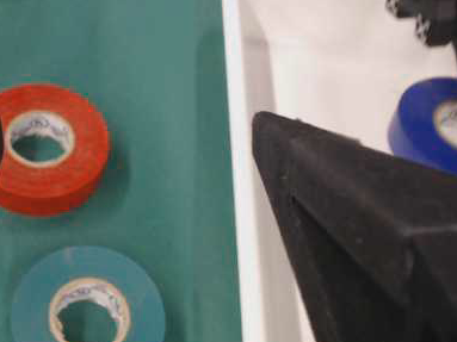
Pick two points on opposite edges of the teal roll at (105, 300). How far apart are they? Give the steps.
Physical size ~ 6.8 cm
Endpoints: (12, 300), (162, 300)
Apparent size = 162 - 12 = 150 px
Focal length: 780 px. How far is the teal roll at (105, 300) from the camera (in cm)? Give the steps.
Depth = focal length * physical size / apparent size = 780 * 6.8 / 150 = 35.4 cm
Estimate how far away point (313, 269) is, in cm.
12.5
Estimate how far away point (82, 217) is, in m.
0.388
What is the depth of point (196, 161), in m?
0.423
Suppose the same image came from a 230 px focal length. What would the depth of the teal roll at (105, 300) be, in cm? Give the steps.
Depth = focal length * physical size / apparent size = 230 * 6.8 / 150 = 10.4 cm
